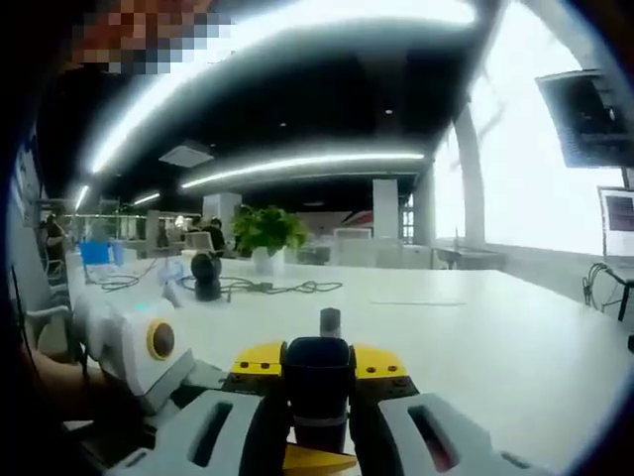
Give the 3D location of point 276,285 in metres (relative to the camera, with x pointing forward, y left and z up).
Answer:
(0.757, 0.188, -0.148)

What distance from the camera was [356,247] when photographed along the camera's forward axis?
1525mm

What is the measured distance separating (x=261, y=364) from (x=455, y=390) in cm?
24.5

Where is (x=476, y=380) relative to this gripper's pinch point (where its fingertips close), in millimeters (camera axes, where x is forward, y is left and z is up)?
(52, -187, -123)

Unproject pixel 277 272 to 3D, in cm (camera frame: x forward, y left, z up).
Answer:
(95.4, 23.1, -12.5)

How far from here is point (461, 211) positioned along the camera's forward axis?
97.09 inches

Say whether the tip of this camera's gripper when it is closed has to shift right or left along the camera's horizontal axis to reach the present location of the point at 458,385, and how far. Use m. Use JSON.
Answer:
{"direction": "right", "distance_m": 0.155}

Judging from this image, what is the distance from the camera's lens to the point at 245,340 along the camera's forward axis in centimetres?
32.2

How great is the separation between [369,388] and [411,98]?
306.9 centimetres

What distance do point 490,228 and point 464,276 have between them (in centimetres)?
127.2

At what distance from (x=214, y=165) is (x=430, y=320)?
4731 mm

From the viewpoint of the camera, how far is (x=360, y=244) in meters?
1.518

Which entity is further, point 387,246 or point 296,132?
point 296,132

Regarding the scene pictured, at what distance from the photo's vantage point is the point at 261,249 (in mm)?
913

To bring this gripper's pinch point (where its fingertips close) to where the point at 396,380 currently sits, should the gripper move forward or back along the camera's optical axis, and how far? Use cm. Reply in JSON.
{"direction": "back", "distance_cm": 6.0}

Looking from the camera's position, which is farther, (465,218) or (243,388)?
(465,218)

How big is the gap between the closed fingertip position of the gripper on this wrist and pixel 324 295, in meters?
0.531

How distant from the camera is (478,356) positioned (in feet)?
0.767

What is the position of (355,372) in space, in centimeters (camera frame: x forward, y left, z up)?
(7.7, -1.2, -5.4)

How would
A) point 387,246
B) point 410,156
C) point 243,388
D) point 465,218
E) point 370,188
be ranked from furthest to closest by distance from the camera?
point 370,188, point 410,156, point 465,218, point 387,246, point 243,388

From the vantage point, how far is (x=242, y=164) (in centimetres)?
397.9

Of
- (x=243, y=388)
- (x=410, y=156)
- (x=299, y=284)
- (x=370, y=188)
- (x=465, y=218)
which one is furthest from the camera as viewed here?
(x=370, y=188)

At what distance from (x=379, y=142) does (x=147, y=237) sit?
215.72 inches

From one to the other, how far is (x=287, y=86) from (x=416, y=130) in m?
2.199

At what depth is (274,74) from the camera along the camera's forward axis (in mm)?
1709

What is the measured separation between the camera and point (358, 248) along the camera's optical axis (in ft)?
4.993
